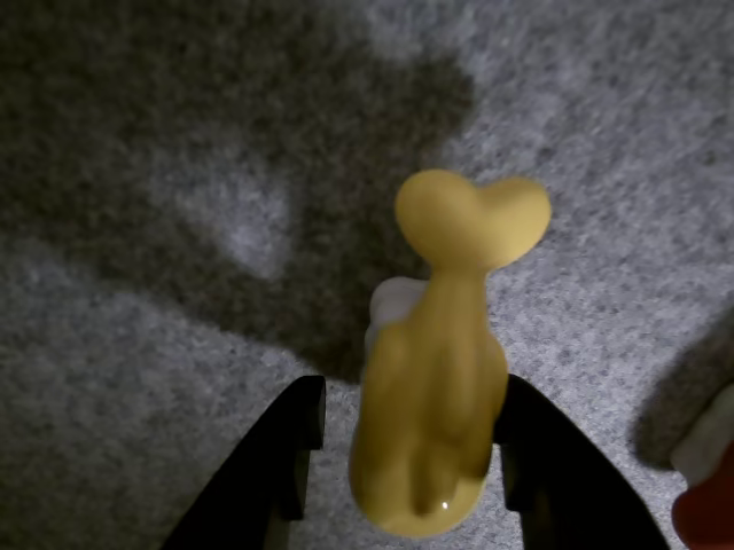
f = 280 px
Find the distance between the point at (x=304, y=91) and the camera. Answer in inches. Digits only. 3.6
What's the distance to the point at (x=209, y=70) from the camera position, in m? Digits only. 0.090
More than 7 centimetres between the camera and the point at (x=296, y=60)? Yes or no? Yes.
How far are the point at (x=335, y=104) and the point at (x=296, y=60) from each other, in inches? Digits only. 0.7
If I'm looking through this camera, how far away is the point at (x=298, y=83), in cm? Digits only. 9.1
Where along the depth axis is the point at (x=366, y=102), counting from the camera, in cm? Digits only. 9.3
